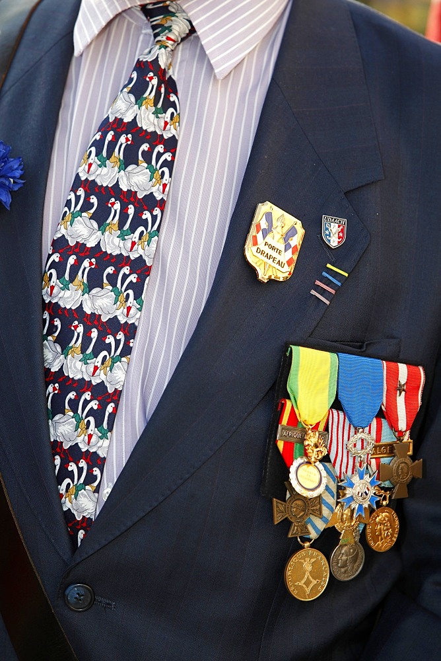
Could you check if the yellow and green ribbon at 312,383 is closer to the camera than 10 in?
No
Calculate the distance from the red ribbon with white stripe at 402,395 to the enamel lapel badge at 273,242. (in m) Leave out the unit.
0.156
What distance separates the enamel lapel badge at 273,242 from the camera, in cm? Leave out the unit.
82.0
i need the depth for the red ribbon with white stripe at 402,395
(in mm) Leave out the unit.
845
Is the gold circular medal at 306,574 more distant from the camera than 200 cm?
No
